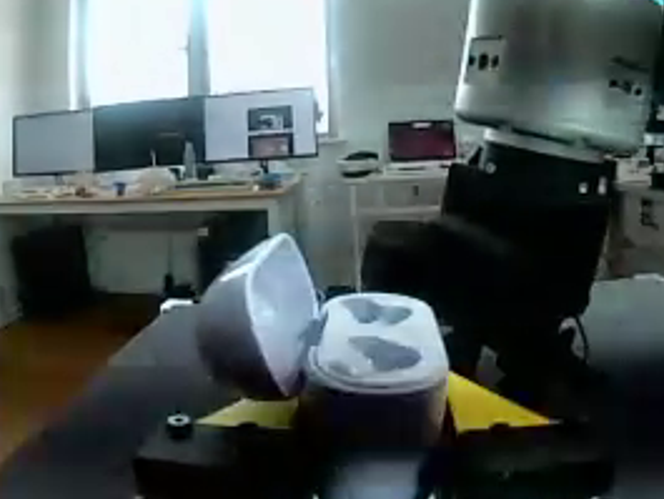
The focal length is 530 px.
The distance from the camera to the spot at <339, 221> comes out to 2.7 m.
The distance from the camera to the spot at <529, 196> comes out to 0.2 m.
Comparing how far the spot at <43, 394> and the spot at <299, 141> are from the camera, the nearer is the spot at <43, 394>.
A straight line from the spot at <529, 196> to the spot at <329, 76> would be 2.7 m long.
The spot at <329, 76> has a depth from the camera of 2.8 m.
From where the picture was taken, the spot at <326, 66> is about 2.8 m away.
